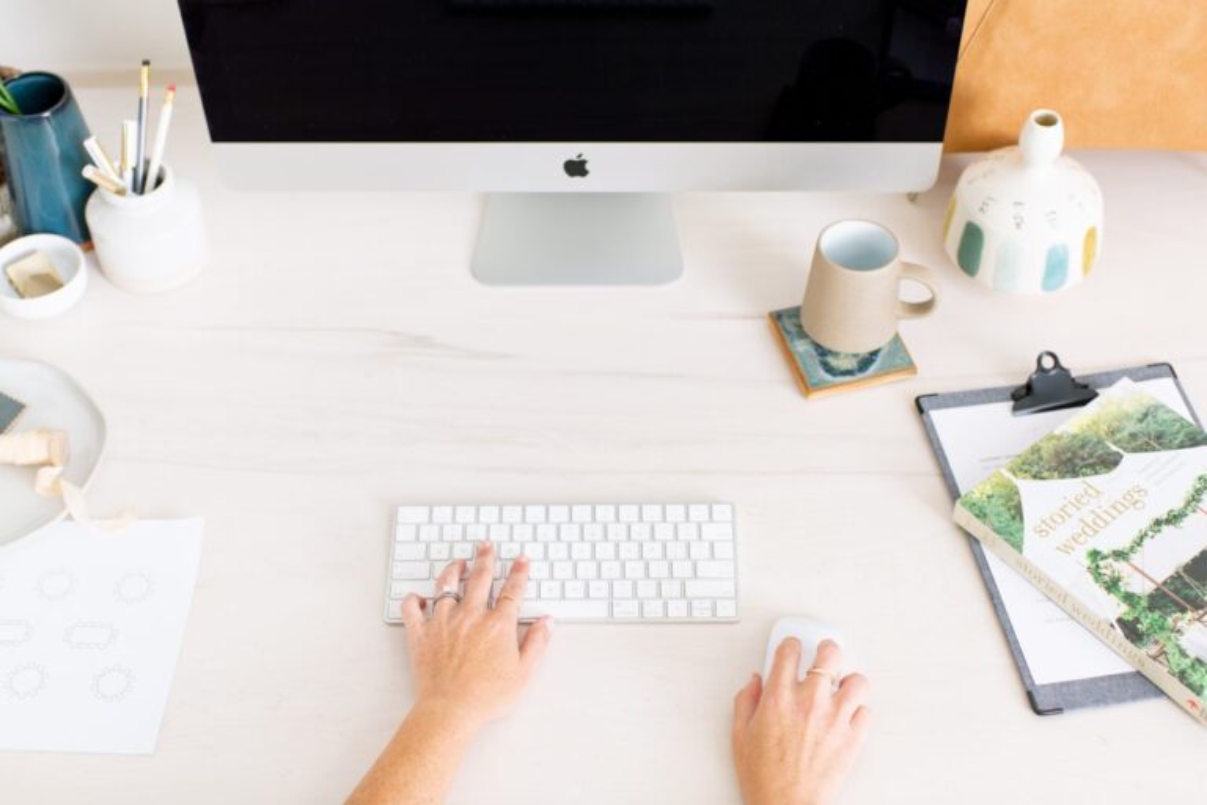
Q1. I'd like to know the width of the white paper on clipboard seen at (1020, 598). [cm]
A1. I'd estimate 22.1 centimetres.

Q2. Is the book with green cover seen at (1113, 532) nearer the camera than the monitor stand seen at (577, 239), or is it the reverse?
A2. It looks like the book with green cover is nearer.

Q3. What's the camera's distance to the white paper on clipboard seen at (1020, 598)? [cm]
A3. It's 140.8 centimetres away.

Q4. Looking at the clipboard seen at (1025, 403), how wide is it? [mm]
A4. Around 214 millimetres across.

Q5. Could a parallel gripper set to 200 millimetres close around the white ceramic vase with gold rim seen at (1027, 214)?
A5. Yes

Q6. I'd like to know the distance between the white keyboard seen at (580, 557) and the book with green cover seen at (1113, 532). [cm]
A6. Best guess: 41.5 centimetres.

